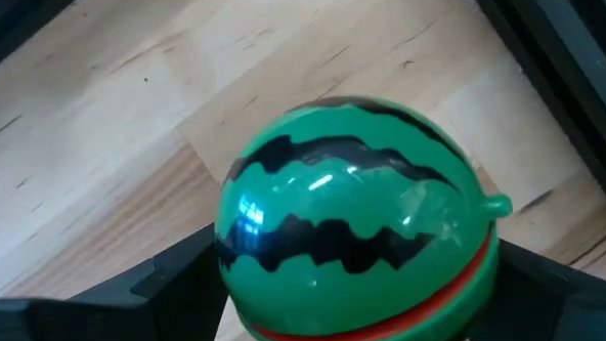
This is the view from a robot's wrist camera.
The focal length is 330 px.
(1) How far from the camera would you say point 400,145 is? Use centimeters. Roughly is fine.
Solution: 6cm
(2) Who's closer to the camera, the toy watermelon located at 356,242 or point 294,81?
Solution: the toy watermelon located at 356,242
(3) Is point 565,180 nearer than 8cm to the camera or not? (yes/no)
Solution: no
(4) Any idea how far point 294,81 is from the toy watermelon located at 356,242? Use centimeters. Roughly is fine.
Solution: 7cm
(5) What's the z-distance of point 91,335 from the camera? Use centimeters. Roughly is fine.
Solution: 4cm
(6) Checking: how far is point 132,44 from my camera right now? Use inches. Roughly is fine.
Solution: 4in
